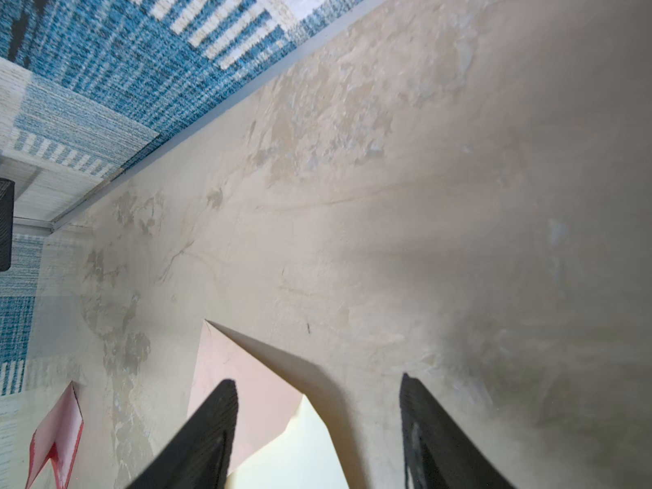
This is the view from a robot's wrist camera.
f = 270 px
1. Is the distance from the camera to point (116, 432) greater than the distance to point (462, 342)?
yes
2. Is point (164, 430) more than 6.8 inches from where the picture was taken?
yes
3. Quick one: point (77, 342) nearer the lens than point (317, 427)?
no
